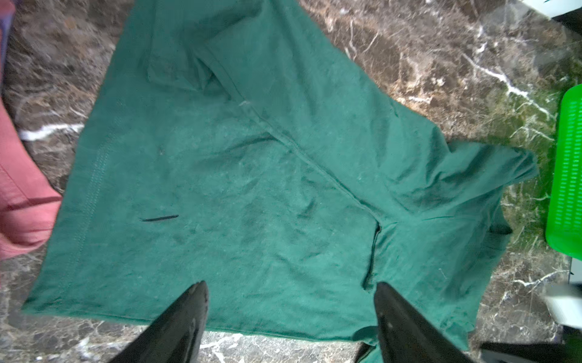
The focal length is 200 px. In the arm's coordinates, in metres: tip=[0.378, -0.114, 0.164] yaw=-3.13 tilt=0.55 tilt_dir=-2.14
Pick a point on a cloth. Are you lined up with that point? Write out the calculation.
Cloth: at (304, 193)
Where the gripper would land: (245, 220)
Gap right in the picture ≈ 0.071 m
Gap up in the picture ≈ 0.027 m
Picture right, in the arm's axes = (cos(yaw), sin(yaw)) = (cos(-3.13), sin(-3.13)) = (-1.000, -0.012)
Picture up, in the arm's axes = (-sin(yaw), cos(yaw)) = (0.012, -1.000)
Move = gap right × picture right + gap up × picture up = 0.071 × (-1.000, -0.012) + 0.027 × (0.012, -1.000) = (-0.071, -0.028) m
New position = tip + move = (0.378, -0.114) + (-0.071, -0.028) = (0.307, -0.142) m
Distance to move = √((-0.071)² + (-0.028)²) = 0.076 m
Lined up (within 0.02 m)? 0.076 ≥ 0.02, so no
